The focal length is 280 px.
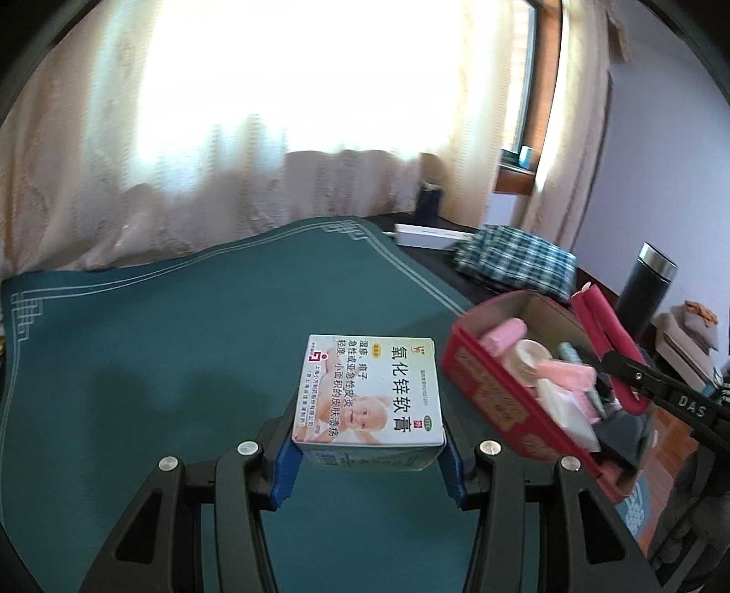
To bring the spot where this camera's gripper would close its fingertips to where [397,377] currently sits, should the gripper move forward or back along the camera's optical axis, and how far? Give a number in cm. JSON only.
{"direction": "back", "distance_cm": 3.2}

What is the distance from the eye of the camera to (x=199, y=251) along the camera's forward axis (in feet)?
1.437

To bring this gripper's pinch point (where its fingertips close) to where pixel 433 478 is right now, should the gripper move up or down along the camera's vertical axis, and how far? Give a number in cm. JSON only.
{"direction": "down", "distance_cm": 9.4}

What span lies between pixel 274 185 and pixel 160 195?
20.4cm

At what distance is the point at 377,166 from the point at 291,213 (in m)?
0.219

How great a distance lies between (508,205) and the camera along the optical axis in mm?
1017

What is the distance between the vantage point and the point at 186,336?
0.950 feet

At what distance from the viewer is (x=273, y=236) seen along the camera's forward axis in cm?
48.9

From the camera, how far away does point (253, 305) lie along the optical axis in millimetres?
345

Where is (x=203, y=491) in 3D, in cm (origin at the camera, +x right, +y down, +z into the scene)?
(-5.1, 5.2, 6.3)

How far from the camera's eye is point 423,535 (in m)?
0.162

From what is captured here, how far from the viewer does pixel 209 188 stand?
0.364m

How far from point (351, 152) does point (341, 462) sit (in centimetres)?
57.1

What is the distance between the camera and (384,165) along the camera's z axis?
56.5 cm

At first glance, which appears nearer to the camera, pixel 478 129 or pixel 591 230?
pixel 478 129

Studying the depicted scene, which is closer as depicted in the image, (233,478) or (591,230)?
(233,478)

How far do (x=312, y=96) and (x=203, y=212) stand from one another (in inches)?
11.05

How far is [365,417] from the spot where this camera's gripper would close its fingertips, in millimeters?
42

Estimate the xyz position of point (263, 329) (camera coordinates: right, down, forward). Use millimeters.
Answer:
(-124, 10, 314)

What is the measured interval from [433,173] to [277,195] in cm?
41.7

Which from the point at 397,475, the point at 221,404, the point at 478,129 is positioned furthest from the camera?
the point at 478,129

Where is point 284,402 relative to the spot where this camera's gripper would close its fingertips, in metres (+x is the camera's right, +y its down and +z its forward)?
(-0.078, 0.040, 0.114)

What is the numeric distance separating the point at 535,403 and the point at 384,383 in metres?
0.165

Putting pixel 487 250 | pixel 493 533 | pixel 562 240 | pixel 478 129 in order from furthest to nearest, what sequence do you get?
1. pixel 562 240
2. pixel 478 129
3. pixel 487 250
4. pixel 493 533

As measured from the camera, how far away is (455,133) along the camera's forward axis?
1.800 ft

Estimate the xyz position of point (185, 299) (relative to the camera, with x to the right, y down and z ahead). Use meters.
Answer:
(-0.265, -0.031, 0.341)

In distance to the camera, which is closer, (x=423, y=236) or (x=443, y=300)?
(x=443, y=300)
